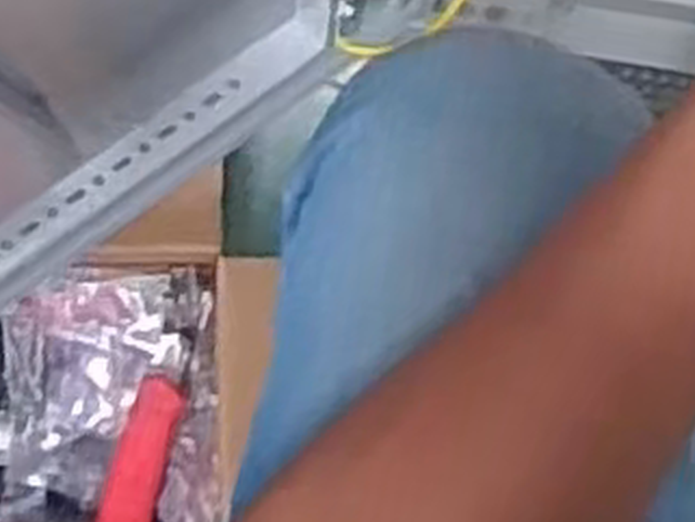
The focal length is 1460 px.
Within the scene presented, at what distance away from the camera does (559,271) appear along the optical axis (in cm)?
38.1

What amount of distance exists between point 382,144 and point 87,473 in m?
0.47

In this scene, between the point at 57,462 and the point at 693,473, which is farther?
the point at 57,462

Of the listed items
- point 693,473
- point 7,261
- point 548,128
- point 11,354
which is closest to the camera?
point 548,128

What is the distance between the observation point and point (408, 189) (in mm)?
435

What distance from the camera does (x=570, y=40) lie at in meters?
0.75

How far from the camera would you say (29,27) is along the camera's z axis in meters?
0.50

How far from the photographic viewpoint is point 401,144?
0.44 metres

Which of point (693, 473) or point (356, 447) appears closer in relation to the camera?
point (356, 447)

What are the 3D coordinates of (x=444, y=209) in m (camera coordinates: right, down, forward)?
(0.029, -0.015, 0.428)

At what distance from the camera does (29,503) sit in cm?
85.4

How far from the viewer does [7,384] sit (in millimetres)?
830

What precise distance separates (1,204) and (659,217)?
355 millimetres

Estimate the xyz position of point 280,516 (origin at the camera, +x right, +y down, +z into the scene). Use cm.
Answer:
(-1.8, 7.0, 40.8)

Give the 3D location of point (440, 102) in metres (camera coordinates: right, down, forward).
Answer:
(0.028, -0.047, 0.431)

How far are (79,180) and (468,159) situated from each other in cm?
27.3

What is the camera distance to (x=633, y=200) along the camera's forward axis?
36.8 centimetres

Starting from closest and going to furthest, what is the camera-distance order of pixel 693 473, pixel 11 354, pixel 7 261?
pixel 693 473 → pixel 7 261 → pixel 11 354

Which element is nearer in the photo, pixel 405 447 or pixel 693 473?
pixel 405 447

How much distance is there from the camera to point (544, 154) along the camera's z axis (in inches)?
16.66

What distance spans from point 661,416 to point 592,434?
2.2 centimetres

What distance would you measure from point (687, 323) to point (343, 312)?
0.395ft
